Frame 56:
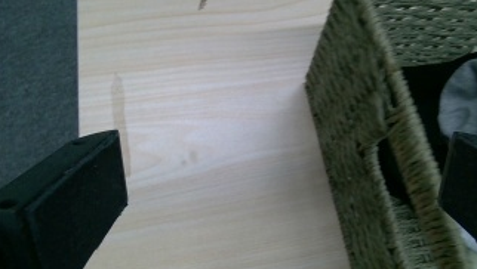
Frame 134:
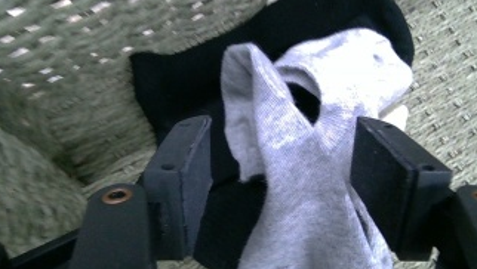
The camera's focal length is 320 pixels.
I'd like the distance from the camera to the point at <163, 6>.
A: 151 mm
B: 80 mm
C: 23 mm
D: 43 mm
A
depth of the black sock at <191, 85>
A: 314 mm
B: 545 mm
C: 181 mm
C
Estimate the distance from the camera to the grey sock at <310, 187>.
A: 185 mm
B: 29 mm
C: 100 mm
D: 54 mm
C
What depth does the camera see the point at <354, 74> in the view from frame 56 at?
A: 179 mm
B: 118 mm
A
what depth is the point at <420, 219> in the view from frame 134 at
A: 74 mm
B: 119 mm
A
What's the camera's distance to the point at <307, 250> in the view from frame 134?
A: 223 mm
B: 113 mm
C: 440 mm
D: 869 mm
B
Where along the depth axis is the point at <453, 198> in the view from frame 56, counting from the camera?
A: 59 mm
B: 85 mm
B
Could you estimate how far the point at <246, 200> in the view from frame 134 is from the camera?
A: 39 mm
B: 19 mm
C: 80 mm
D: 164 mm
D
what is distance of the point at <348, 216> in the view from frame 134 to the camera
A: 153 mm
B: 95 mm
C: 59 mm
B
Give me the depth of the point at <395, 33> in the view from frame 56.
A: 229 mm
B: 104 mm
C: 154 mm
A
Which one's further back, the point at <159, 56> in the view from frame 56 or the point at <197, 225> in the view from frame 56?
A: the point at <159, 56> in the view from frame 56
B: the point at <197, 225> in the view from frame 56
A
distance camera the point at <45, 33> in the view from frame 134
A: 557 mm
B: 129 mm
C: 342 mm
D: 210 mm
B
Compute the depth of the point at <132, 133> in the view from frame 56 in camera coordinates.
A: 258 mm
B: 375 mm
A
